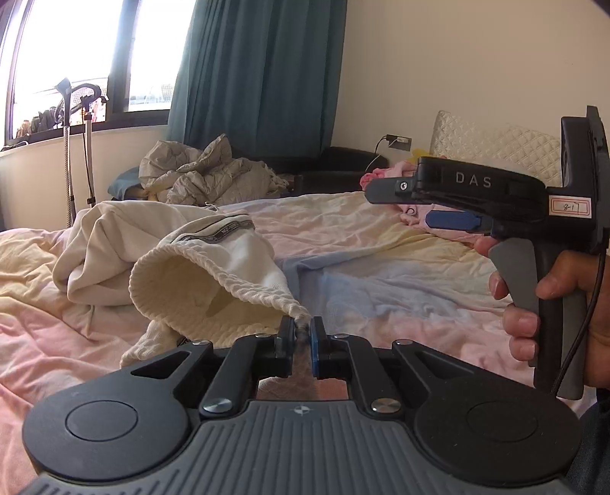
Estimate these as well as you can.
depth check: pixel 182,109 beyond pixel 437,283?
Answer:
yep
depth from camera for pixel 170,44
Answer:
about 1.30 m
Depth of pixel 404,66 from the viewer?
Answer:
about 1.40 m
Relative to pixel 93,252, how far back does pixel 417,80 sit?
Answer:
about 1.08 m
